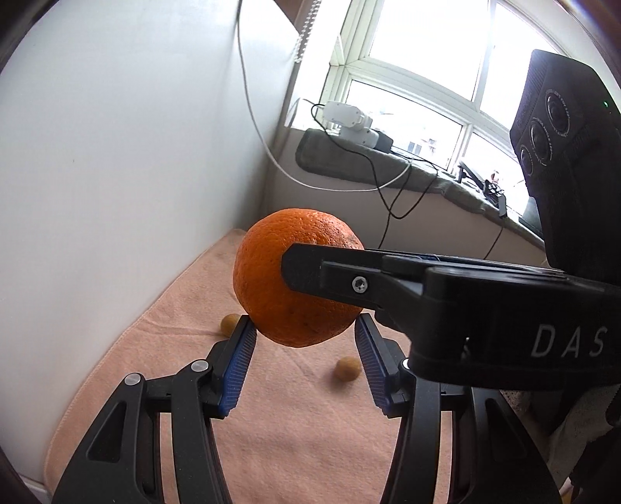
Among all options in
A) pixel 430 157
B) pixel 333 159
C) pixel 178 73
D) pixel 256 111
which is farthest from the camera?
pixel 430 157

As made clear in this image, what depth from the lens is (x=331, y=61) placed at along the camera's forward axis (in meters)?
0.784

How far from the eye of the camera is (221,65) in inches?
6.97

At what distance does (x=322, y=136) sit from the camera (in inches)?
16.85

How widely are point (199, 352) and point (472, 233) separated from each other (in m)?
0.554

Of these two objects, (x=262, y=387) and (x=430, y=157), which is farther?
(x=430, y=157)

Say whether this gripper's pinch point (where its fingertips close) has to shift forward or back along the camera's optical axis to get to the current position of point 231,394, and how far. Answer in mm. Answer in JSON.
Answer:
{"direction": "back", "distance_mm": 57}

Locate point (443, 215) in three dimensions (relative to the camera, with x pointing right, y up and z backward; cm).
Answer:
(29.1, 9.1, -43.9)

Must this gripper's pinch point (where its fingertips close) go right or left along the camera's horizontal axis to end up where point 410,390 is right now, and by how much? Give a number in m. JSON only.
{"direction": "right", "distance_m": 0.035}

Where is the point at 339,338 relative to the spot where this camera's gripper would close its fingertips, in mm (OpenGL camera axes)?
(40, -60, -140)

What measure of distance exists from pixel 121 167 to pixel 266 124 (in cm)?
31.0

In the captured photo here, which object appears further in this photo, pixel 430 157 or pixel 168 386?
pixel 430 157

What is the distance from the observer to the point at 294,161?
46.3 cm

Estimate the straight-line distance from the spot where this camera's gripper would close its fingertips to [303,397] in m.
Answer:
0.116

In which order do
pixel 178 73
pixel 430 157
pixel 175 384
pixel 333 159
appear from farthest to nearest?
pixel 430 157
pixel 333 159
pixel 178 73
pixel 175 384

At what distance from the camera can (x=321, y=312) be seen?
101 mm

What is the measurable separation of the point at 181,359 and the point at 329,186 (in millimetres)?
406

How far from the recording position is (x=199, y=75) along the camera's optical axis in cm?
15.7

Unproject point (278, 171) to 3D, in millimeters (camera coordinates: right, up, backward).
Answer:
(-59, 183, -483)

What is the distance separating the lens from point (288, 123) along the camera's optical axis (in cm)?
43.2

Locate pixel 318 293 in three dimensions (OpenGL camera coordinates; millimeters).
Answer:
(5, -13, -86)

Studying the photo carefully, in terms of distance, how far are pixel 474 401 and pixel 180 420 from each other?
0.290ft

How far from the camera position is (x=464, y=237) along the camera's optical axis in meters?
0.448

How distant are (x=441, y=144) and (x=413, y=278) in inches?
52.85

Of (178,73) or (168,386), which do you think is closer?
(168,386)

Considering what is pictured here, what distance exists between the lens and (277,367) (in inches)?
8.57

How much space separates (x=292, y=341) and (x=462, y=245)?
0.504m
